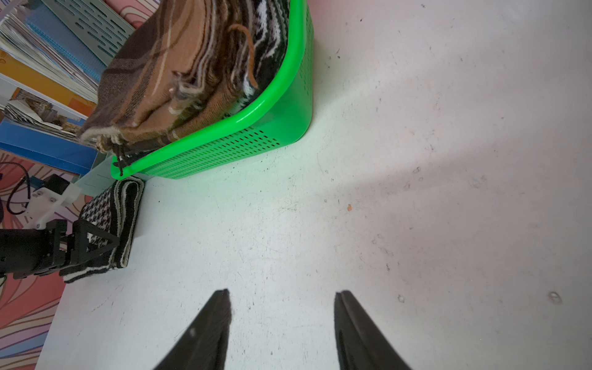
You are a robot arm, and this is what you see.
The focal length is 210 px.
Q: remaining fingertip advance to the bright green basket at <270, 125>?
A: 151 millimetres
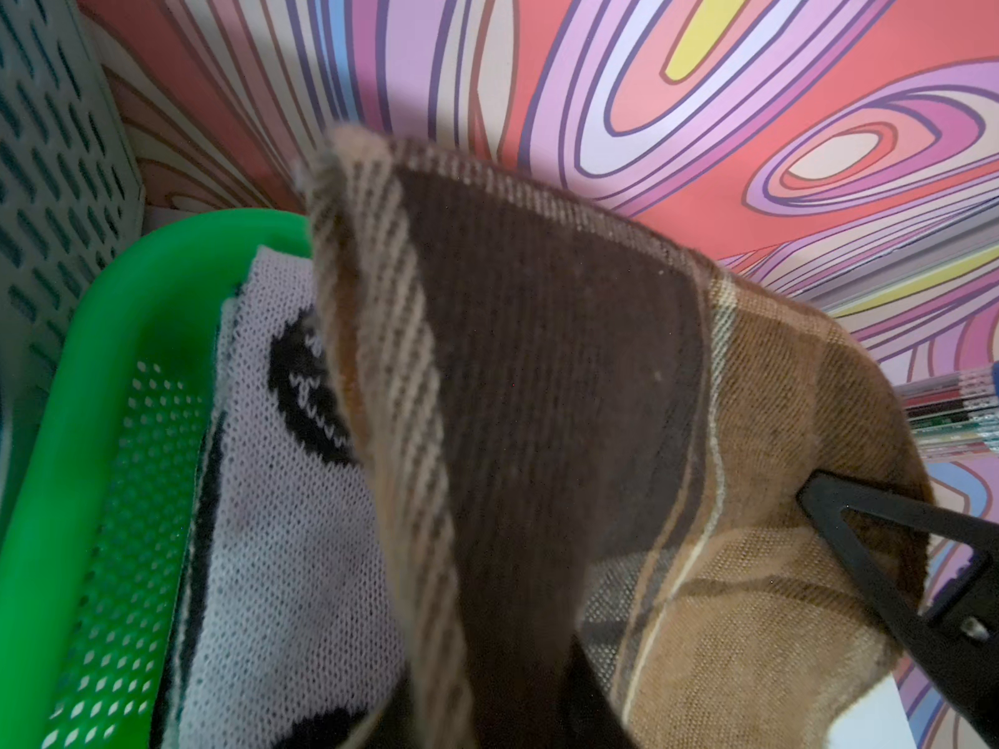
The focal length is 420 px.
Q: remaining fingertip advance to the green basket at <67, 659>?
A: 18 millimetres
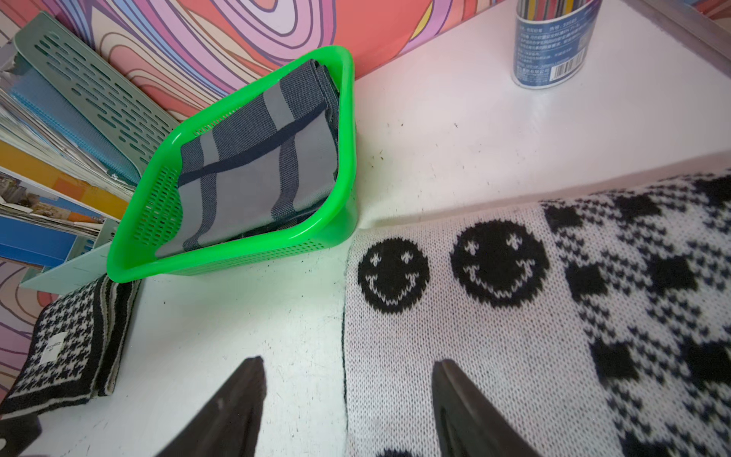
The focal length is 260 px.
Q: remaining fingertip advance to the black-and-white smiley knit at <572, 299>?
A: 67 millimetres
